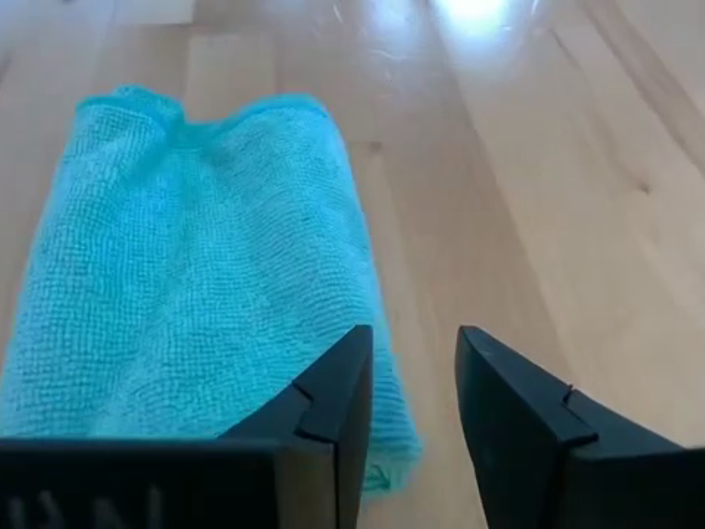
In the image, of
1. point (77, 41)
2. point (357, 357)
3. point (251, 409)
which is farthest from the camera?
point (77, 41)

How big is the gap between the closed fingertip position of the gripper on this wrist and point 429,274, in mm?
78

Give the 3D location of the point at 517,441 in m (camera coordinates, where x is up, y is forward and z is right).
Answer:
(-0.026, 0.069, 0.025)

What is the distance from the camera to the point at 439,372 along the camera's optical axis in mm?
160

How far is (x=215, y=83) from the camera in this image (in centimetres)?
25.4

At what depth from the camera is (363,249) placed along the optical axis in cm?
16.7

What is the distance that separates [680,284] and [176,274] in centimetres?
18.7

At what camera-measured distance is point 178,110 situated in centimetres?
20.8

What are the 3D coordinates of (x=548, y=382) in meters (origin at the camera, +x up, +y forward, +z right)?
(-0.019, 0.074, 0.031)

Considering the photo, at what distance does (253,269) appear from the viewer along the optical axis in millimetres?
162

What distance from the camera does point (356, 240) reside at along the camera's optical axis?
6.60 inches

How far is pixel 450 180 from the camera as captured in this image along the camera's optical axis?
211mm

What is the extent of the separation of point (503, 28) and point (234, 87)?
163 mm

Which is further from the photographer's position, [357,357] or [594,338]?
[594,338]

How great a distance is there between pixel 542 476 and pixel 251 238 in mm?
129

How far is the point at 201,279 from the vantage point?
0.16m

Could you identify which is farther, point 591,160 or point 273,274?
point 591,160

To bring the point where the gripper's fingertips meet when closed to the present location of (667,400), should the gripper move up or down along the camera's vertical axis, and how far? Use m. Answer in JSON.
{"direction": "down", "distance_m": 0.025}

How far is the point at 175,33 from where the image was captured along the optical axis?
282 mm

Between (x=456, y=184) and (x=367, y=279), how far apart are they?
0.256 feet

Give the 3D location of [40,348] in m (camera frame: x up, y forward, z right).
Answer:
(-0.023, 0.134, -0.086)

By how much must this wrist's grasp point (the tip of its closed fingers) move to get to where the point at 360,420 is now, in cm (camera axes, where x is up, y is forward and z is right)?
(-0.5, -3.2, -1.3)

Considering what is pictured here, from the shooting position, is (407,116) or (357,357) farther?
(407,116)

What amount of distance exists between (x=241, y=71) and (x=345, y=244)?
0.491 ft

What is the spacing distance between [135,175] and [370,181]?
3.70 inches

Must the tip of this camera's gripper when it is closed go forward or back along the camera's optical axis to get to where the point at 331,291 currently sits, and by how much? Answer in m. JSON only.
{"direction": "forward", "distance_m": 0.039}

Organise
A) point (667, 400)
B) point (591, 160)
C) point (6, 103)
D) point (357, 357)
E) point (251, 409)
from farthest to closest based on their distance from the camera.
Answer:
point (6, 103) → point (591, 160) → point (667, 400) → point (251, 409) → point (357, 357)
